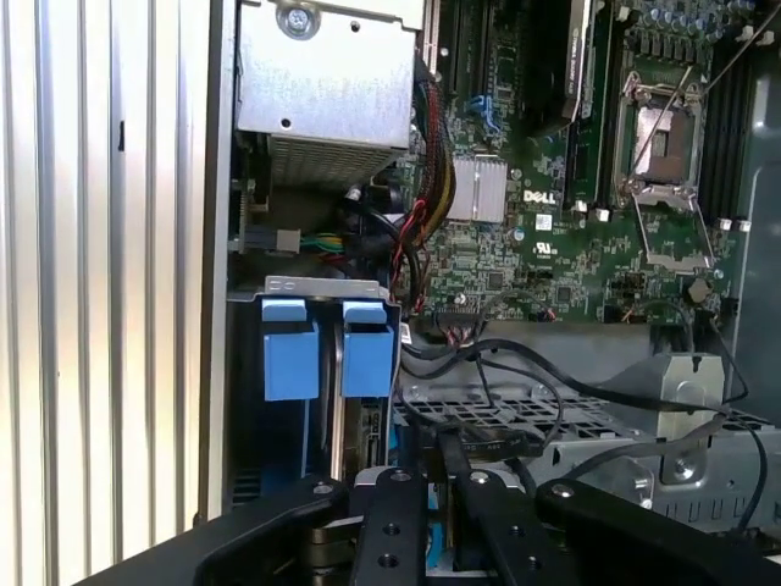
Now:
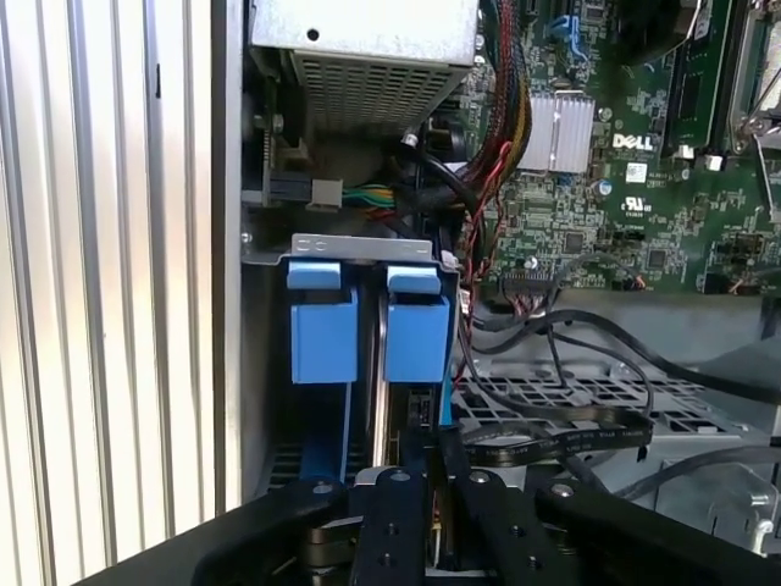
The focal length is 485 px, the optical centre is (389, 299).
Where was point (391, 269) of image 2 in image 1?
[346, 304]
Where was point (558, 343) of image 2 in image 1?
[486, 368]
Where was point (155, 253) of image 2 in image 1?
[114, 294]
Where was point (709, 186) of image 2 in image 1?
[601, 233]
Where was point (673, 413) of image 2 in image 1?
[581, 424]
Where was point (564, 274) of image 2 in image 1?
[488, 308]
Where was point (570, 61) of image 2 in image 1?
[486, 131]
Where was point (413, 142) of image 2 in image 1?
[356, 196]
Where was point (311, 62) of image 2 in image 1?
[282, 141]
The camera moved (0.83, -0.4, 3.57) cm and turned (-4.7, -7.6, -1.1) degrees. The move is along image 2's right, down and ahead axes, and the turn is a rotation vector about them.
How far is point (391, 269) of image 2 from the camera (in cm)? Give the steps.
Same point in image 1: (346, 304)
Lens distortion: small
With the camera's turn undone = (346, 304) rotated by (4.7, 7.6, 1.1) degrees = (411, 264)
Parallax in x = 411 - 391 = 20 px
Pixels from centre = 411 - 389 = 22 px
Depth = (focal length * move right - pixels from centre * move ahead) / parallax = (485 * 0.83 - 22 * 3.57) / 20 = (402.55 - 78.54) / 20 = 324.01 / 20 = 16.2 cm
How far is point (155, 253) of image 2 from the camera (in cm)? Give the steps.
Same point in image 1: (114, 294)
Lens distortion: small
With the camera's turn undone = (114, 294) rotated by (4.7, 7.6, 1.1) degrees = (193, 251)
Parallax in x = 193 - 155 = 38 px
Pixels from centre = 193 - 389 = -196 px
Depth = (focal length * move right - pixels from centre * move ahead) / parallax = (485 * 0.83 - (-196) * 3.57) / 38 = (402.55 - (-699.72)) / 38 = 1102.27 / 38 = 29.0 cm
